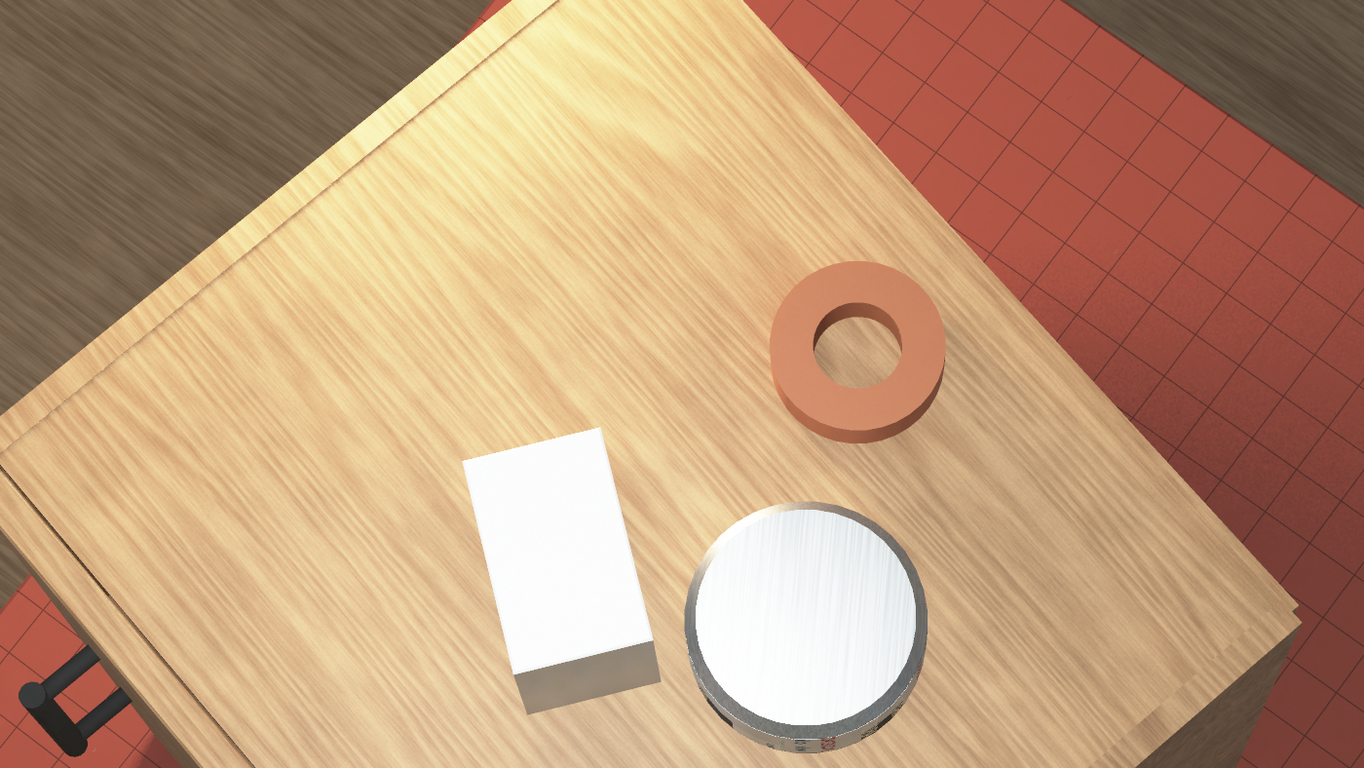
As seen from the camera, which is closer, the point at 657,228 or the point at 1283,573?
the point at 657,228

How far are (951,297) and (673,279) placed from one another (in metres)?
0.101

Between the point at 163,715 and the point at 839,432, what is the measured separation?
261mm

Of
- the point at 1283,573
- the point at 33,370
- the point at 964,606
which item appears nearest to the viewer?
the point at 964,606

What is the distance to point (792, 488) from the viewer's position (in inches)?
64.74

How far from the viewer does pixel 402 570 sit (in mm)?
1641

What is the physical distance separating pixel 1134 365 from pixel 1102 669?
1.835ft

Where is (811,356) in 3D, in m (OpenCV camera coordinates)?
(0.046, -0.010, 1.637)

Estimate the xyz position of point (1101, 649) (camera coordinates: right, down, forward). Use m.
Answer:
(0.149, 0.094, 1.625)

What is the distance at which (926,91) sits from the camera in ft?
7.242

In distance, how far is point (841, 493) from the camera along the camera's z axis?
1.643 metres

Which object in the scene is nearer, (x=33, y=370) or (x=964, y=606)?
(x=964, y=606)

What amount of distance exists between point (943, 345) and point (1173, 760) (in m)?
0.184

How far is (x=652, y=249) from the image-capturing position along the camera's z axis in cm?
167.0

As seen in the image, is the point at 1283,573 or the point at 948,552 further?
the point at 1283,573

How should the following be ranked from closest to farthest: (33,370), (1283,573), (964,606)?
(964,606)
(1283,573)
(33,370)

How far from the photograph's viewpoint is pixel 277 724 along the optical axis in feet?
5.342

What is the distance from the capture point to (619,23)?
169.3 centimetres

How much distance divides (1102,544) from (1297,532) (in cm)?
52.7

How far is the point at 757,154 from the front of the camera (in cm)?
167.8

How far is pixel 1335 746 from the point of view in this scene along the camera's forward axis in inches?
83.35

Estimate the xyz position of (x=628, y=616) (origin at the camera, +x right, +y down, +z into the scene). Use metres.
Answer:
(-0.018, 0.079, 1.560)

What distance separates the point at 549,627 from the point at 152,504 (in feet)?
0.579
